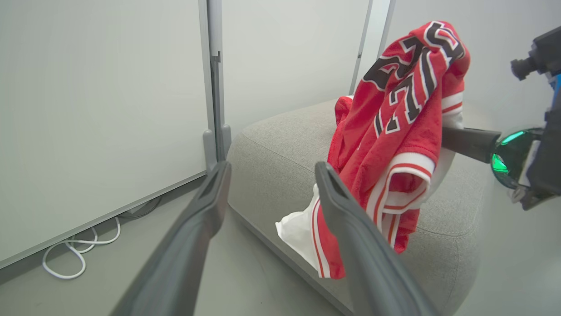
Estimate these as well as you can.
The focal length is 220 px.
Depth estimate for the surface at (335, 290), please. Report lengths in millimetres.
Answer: 424 mm.
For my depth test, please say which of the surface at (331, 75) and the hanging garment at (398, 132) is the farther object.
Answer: The surface at (331, 75).
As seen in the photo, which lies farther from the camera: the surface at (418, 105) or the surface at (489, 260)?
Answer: The surface at (489, 260).
